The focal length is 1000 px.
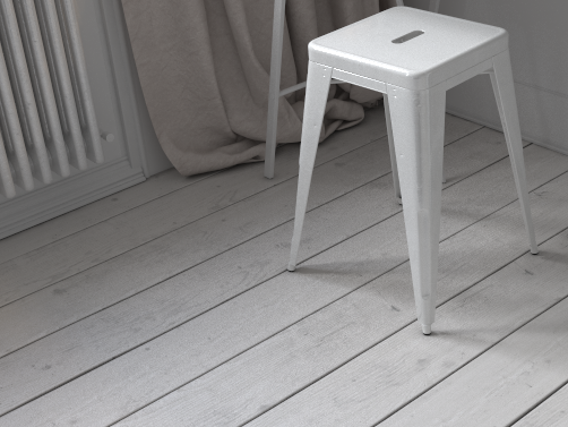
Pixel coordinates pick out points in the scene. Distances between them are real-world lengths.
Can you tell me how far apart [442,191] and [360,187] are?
215 millimetres

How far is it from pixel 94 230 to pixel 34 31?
507 millimetres

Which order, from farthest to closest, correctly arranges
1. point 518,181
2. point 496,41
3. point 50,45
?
point 50,45 → point 518,181 → point 496,41

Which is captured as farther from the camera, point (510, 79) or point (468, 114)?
point (468, 114)

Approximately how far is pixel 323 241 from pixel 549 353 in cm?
65

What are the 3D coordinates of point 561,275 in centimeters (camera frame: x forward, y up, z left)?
(215, -14, -61)

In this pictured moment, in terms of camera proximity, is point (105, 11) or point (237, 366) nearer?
point (237, 366)

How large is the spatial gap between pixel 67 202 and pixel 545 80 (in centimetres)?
129

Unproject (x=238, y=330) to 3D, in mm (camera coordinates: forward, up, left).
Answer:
(2082, -241, 94)

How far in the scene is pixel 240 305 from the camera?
2163mm

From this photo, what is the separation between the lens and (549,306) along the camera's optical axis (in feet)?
6.75

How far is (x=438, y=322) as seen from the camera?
204cm

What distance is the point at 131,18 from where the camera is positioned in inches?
98.1

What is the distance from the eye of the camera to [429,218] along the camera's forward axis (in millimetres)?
1926

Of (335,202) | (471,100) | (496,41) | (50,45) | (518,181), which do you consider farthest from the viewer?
(471,100)

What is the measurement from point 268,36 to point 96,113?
49cm

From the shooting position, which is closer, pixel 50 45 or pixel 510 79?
pixel 510 79

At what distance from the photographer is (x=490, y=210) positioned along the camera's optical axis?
7.98 feet

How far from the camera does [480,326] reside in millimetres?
2016

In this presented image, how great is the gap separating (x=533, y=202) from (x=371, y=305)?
586mm

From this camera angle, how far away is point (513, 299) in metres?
2.09

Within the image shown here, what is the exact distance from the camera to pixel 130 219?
2.54 metres

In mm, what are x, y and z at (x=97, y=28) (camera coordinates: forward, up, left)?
(2527, 453, 455)
